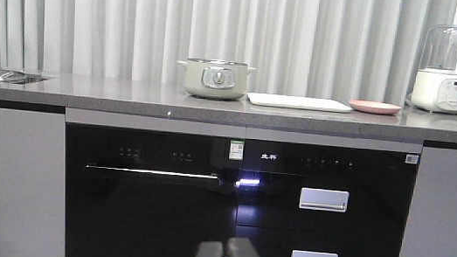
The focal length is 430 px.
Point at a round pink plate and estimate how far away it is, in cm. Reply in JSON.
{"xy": [376, 105], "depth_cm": 170.2}
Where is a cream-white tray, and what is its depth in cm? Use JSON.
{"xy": [299, 101], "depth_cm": 172.5}
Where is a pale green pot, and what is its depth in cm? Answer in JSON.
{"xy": [216, 77], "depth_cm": 155.7}
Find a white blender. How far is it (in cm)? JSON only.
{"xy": [447, 68], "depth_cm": 188.7}
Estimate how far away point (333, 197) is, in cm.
150.1
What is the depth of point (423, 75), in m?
1.89
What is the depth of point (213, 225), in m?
1.52
